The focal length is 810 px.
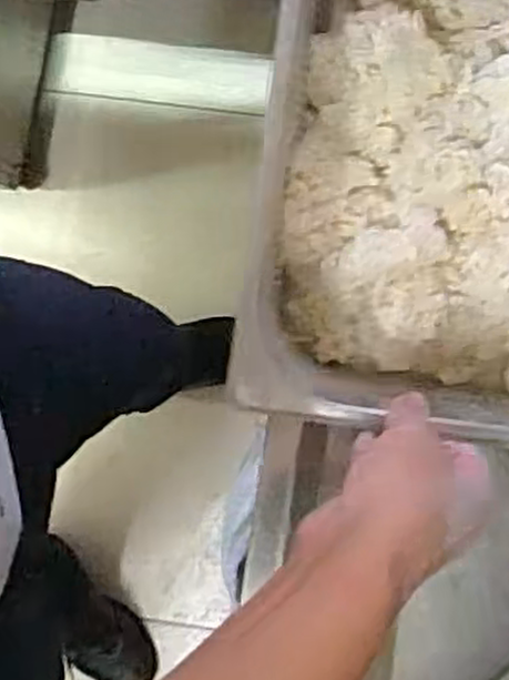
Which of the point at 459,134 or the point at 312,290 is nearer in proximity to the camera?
the point at 459,134

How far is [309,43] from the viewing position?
463 mm

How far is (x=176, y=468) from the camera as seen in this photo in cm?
143.5

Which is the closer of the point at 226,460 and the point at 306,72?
the point at 306,72

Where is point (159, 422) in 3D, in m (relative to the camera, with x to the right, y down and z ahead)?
(-0.159, 0.132, 1.453)

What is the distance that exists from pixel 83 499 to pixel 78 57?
76.3 cm

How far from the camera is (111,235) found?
1.416m

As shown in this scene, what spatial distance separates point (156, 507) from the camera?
4.682 feet

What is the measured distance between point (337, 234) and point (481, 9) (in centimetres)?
15.9

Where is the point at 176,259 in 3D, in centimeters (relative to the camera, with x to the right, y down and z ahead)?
(-13.2, -14.3, 140.5)

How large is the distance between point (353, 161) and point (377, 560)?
0.750ft

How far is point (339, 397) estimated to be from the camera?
1.536 feet

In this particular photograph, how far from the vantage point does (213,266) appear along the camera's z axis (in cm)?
139.6

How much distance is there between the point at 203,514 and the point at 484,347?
3.173 feet

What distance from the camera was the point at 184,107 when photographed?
138.9 cm

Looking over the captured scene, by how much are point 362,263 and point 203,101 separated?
101.8 cm

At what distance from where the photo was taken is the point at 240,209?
1386mm

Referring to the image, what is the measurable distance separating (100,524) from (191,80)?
0.765m

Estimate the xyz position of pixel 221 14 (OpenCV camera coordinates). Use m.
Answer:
(-0.061, -0.569, 1.355)

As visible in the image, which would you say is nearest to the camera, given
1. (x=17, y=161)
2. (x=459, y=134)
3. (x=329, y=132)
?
(x=459, y=134)

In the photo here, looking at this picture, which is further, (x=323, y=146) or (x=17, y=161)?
(x=17, y=161)

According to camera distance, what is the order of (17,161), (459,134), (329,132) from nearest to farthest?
(459,134) < (329,132) < (17,161)

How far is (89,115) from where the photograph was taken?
1401mm
